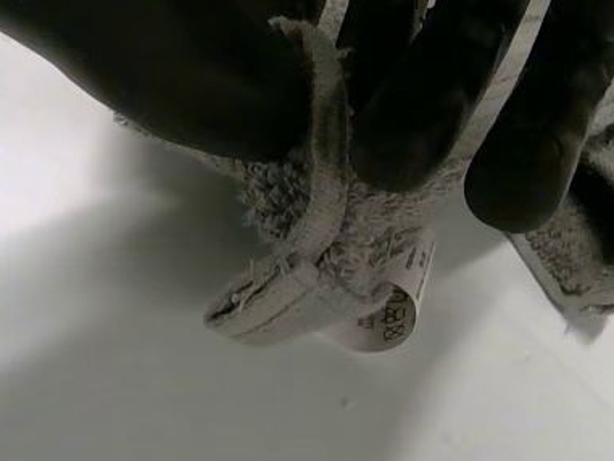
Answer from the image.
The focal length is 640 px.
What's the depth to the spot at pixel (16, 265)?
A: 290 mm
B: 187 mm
B: 187 mm
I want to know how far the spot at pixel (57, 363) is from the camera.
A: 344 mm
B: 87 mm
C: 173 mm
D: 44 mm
C: 173 mm
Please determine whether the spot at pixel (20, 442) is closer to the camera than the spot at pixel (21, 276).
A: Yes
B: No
A: Yes
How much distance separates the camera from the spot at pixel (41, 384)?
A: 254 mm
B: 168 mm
B: 168 mm
